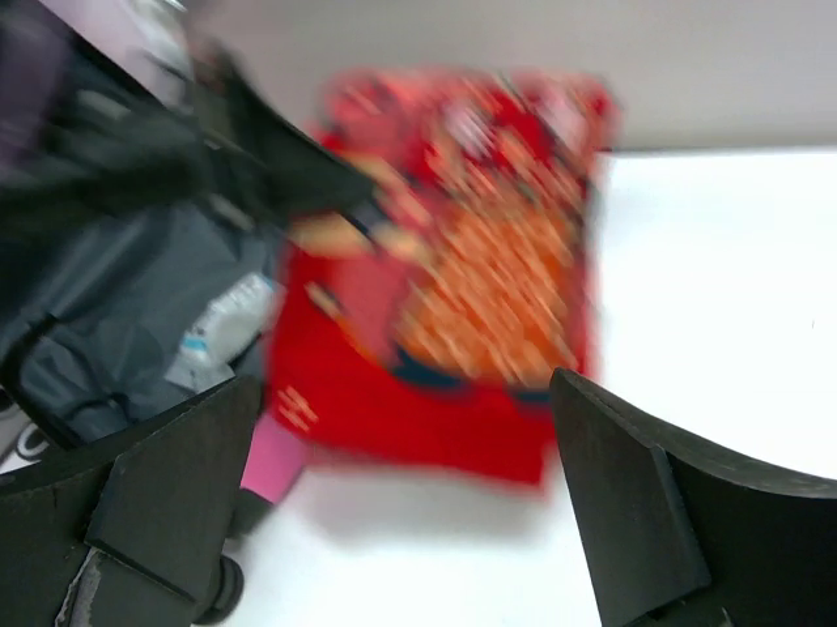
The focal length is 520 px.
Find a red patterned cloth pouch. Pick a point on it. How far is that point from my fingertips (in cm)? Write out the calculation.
Where the fingertips would meet: pixel (402, 384), depth ≈ 14.9 cm
Red patterned cloth pouch: pixel (437, 306), depth ≈ 27.8 cm
Ahead = object depth - fingertip depth = 27.8 - 14.9 = 12.9 cm
Right of the fingertips ≈ 1.4 cm
Down from the fingertips ≈ -2.5 cm
Distance = √(ahead² + right² + down²) = √(12.9² + 1.4² + (-2.5)²) = 13.2 cm
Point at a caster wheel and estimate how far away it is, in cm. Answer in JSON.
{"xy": [228, 578], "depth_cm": 41.0}
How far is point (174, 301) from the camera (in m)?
0.684
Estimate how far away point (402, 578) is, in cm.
38.8
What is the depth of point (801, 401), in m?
0.364
